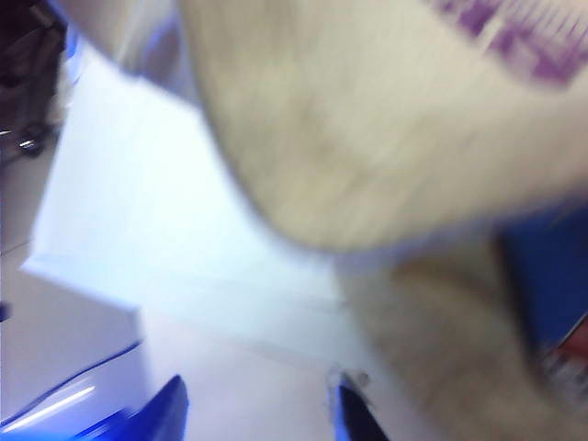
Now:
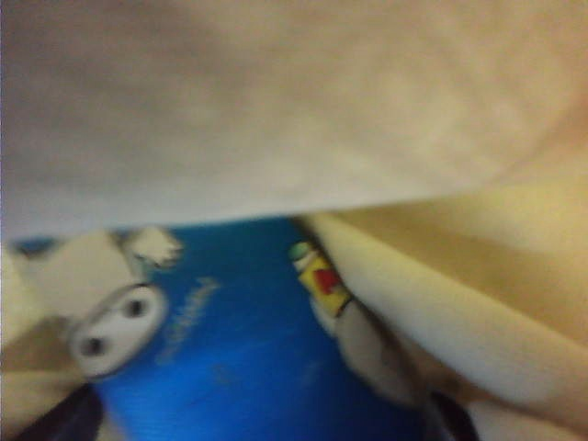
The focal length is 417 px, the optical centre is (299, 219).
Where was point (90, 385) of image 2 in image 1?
on the gripper
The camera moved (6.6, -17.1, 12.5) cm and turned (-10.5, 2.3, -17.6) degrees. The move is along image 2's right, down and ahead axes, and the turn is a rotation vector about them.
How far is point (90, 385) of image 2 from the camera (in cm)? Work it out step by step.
Same point in image 1: it moves with the camera, so can't triangulate
Depth ~ 8.9 cm
